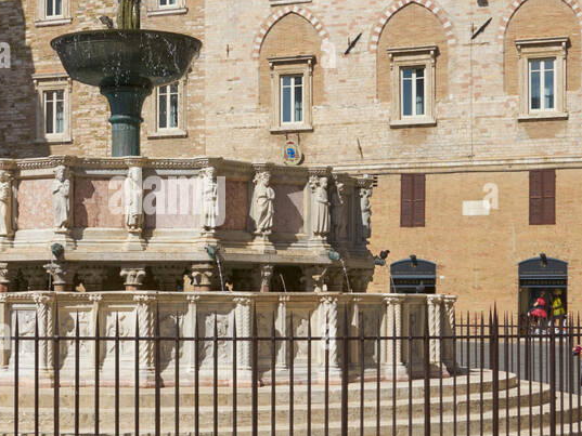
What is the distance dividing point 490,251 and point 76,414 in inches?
1091

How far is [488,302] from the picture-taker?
3546 centimetres

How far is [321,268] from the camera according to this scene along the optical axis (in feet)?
45.4

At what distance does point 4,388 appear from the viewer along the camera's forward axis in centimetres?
1106

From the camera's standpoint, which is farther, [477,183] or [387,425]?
[477,183]

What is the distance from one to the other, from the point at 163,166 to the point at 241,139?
2519cm

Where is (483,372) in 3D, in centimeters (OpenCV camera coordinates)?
(217, 176, 1372)

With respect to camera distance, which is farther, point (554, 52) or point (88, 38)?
point (554, 52)

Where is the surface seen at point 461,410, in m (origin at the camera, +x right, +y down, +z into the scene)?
(1.66, 1.89, 11.85)

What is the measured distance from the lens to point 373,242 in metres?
36.5

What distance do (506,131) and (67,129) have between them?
14374 mm

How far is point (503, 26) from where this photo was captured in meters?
35.5

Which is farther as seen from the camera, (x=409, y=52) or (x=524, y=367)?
(x=409, y=52)

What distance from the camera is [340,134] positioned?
121 ft

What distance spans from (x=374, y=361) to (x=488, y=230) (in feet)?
75.9

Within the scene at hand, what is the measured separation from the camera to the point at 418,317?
519 inches

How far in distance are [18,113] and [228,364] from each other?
30547mm

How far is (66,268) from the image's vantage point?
41.2 feet

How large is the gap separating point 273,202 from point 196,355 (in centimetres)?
429

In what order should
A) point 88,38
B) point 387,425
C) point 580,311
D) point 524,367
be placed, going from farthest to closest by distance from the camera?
1. point 580,311
2. point 524,367
3. point 88,38
4. point 387,425

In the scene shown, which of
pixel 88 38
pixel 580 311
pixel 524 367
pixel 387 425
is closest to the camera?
pixel 387 425

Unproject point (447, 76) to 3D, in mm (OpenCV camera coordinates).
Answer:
(4577, -4195, 36039)

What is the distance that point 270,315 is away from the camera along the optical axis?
11.9m
